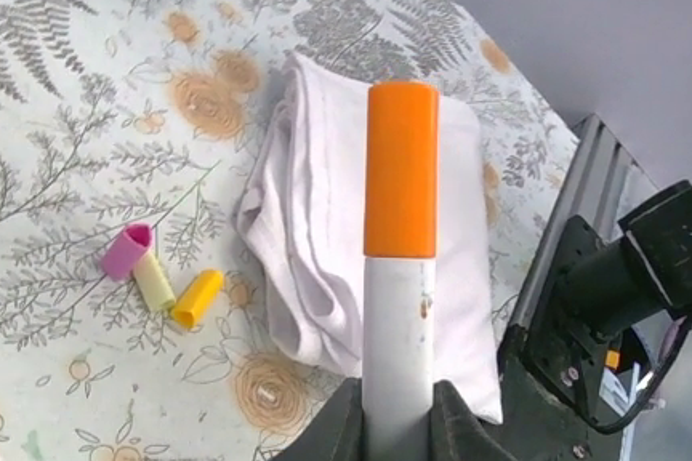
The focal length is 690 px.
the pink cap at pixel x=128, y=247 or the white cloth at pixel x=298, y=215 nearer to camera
the pink cap
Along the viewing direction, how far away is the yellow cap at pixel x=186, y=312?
about 12.2 inches
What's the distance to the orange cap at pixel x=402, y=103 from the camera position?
about 4.7 inches
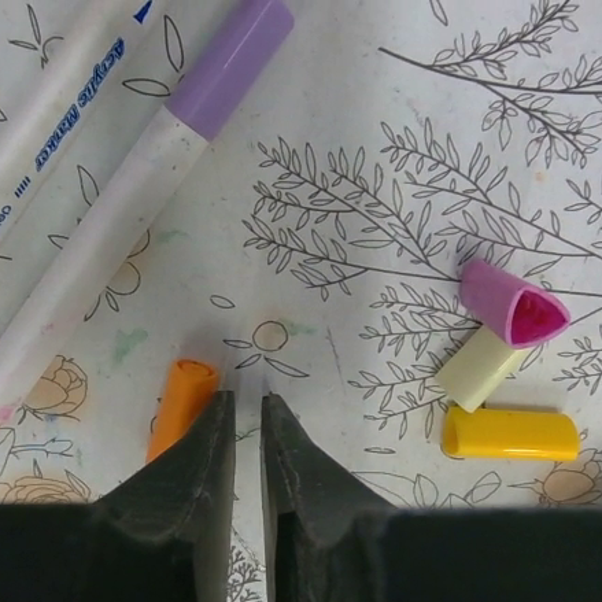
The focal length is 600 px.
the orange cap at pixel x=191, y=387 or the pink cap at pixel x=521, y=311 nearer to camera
the pink cap
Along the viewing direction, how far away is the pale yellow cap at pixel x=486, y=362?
about 5.4 inches
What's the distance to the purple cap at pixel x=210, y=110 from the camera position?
about 4.8 inches
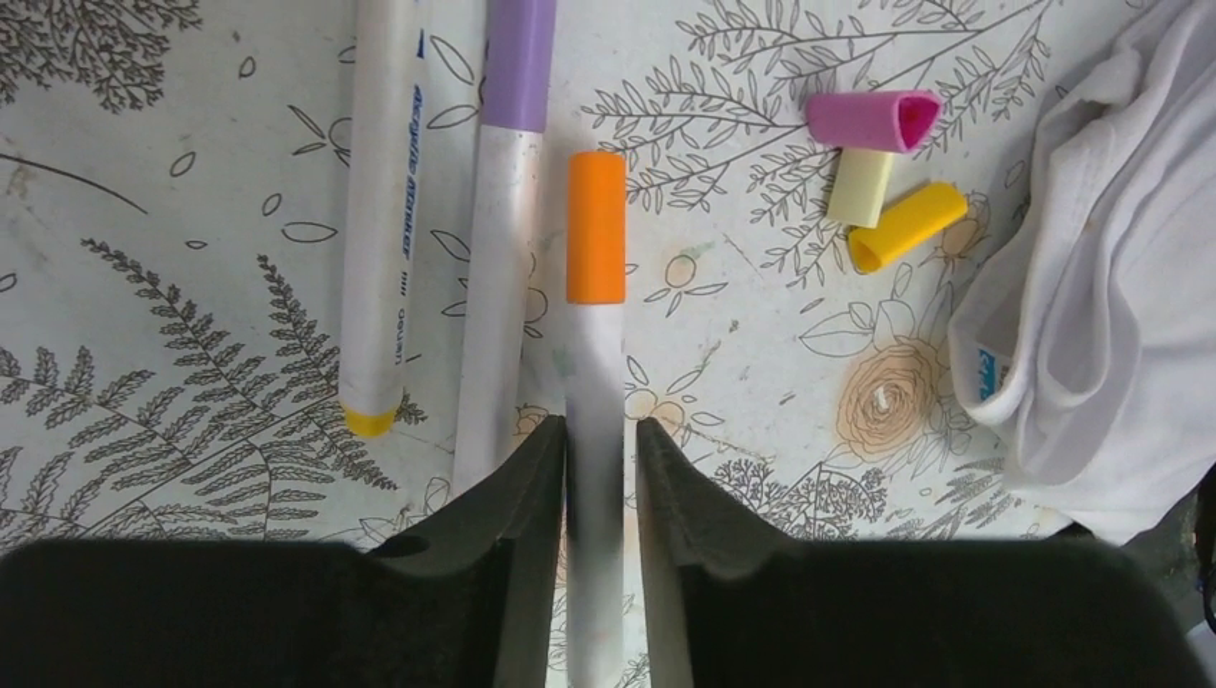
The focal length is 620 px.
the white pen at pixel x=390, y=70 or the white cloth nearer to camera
the white pen
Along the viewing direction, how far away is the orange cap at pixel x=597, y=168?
about 4.7 inches
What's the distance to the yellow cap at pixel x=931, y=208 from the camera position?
about 6.4 inches
